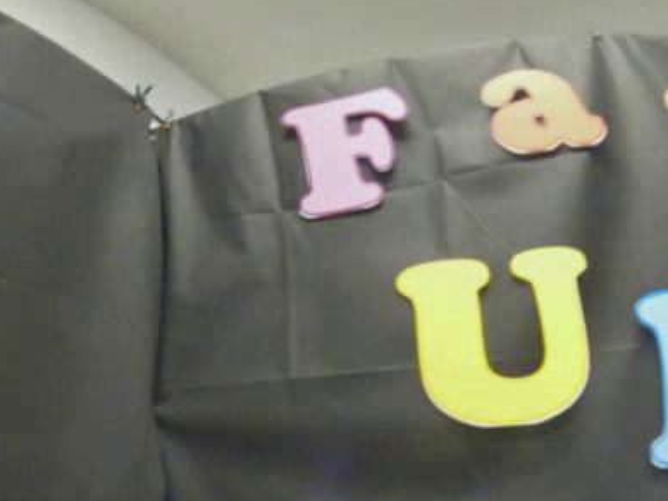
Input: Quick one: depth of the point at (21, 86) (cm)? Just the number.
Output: 97.1
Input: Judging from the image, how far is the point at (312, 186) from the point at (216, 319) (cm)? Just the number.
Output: 40.2
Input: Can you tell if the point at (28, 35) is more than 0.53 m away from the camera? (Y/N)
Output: Y.
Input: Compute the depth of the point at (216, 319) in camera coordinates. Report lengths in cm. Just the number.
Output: 110.4
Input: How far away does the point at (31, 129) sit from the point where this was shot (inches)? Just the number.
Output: 37.5
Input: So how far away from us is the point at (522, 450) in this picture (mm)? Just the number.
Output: 849
